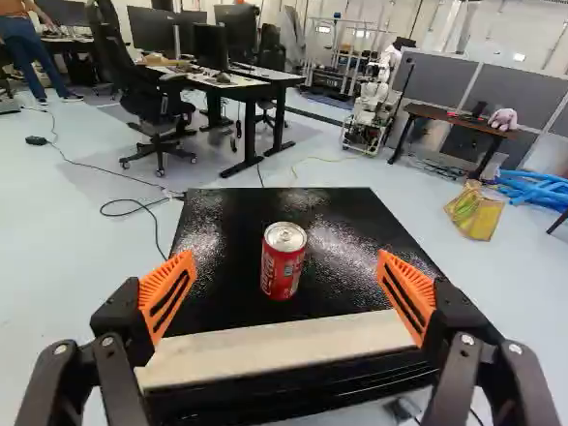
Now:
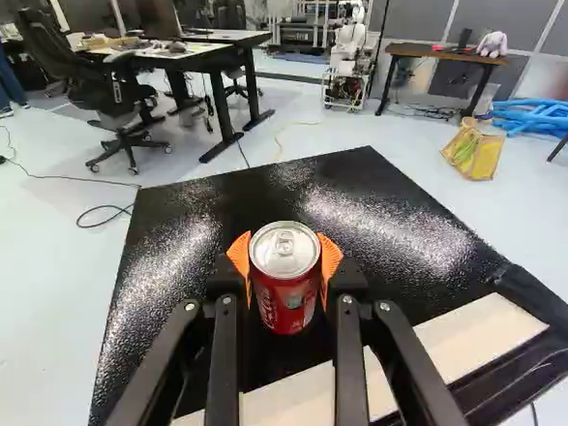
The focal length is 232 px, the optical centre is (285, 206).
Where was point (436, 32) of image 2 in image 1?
[453, 100]
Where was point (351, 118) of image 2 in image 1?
[365, 162]
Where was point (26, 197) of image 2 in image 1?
[59, 179]
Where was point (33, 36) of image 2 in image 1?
[106, 46]
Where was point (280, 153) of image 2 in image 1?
[293, 180]
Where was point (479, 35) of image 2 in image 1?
[492, 108]
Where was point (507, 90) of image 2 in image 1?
[515, 161]
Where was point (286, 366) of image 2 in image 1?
[279, 322]
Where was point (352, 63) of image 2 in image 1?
[372, 114]
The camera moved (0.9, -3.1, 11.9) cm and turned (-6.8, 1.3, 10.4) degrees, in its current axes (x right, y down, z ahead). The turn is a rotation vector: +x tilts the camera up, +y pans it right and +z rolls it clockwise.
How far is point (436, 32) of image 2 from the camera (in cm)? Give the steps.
Same point in image 1: (453, 100)
Lens distortion: small
Corrected for the turn = (453, 100) rotated by (6.8, -1.3, -10.4) degrees = (431, 36)
Disparity in x = 431 - 436 = -5 px, too small to triangulate
Estimated depth ~ 249.9 cm
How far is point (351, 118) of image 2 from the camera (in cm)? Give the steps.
Same point in image 1: (365, 162)
Lens distortion: small
Corrected for the turn = (365, 162) rotated by (6.8, -1.3, -10.4) degrees = (350, 119)
Disparity in x = 350 - 351 = -1 px, too small to triangulate
Estimated depth ~ 260.3 cm
